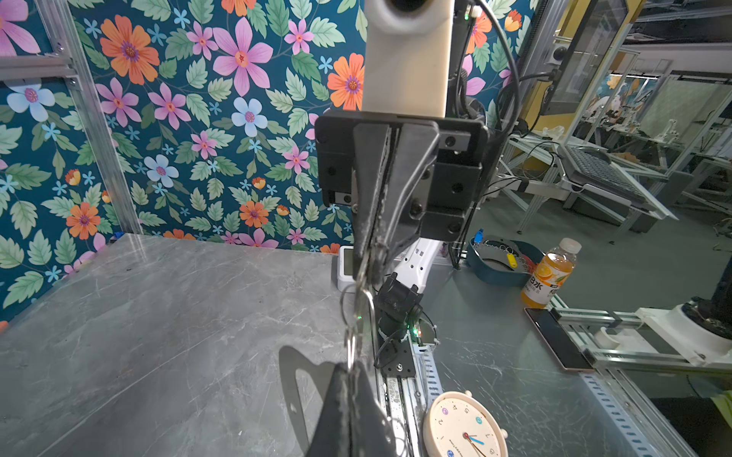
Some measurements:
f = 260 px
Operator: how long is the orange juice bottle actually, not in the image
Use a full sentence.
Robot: The maximum extent of the orange juice bottle is roughly 20.0 cm.
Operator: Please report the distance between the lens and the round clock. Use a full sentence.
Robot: The round clock lies at roughly 42.6 cm from the camera.
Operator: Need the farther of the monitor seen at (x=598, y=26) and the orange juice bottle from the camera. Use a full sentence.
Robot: Of the monitor seen at (x=598, y=26) and the orange juice bottle, the more remote from the camera is the orange juice bottle.
